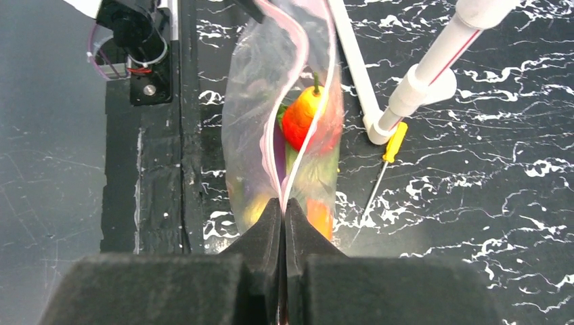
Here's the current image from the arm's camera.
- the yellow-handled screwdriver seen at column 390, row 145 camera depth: 44.7 centimeters.
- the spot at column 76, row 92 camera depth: 49.7 centimeters.
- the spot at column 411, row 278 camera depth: 3.2 centimeters.
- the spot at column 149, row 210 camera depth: 43.8 centimeters.
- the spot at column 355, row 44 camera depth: 49.7 centimeters.
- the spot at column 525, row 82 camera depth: 49.6 centimeters.
